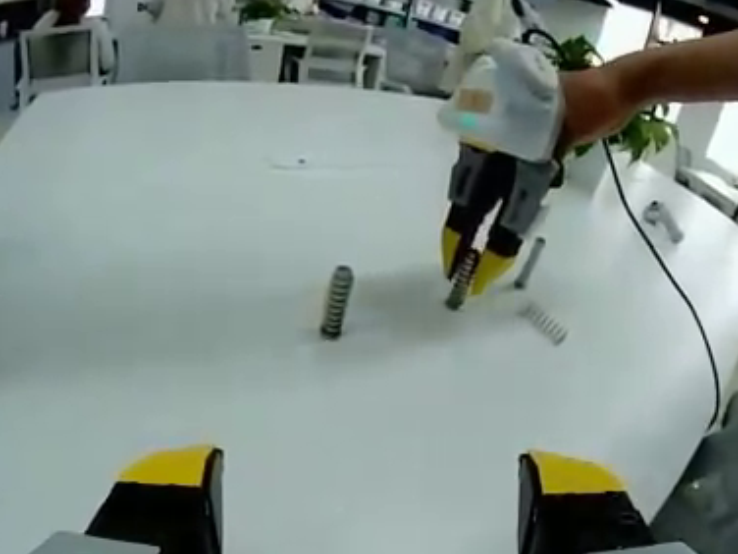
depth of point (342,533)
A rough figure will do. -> 188 mm
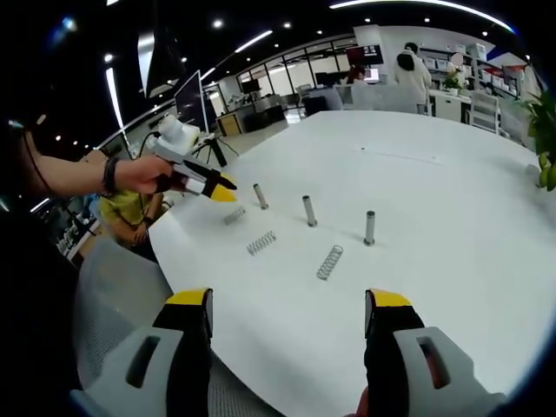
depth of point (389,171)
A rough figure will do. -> 378 mm
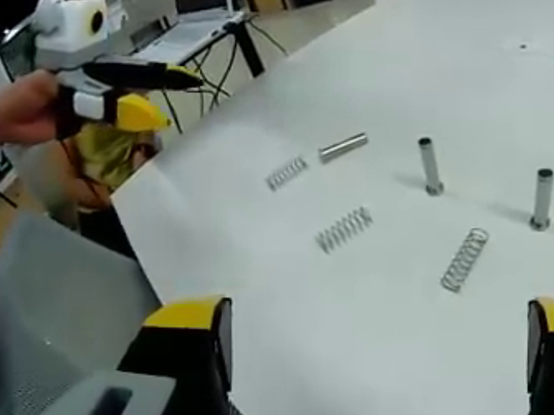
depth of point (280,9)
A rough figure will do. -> 4498 mm
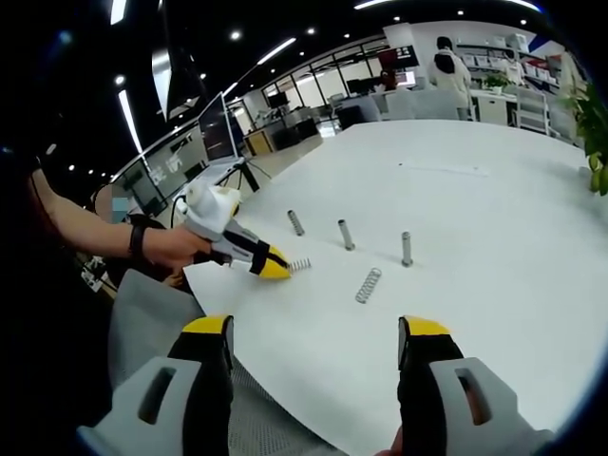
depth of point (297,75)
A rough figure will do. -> 4639 mm
